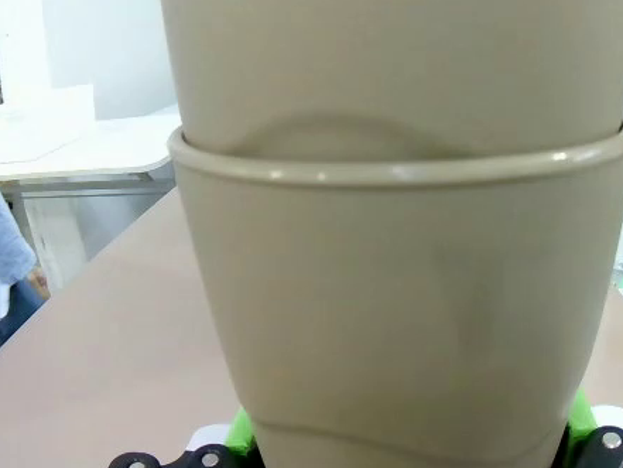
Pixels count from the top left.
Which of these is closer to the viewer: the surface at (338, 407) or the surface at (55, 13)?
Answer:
the surface at (338, 407)
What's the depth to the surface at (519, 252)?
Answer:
63 millimeters
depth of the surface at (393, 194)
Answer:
60 millimeters
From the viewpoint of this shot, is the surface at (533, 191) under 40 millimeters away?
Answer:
no
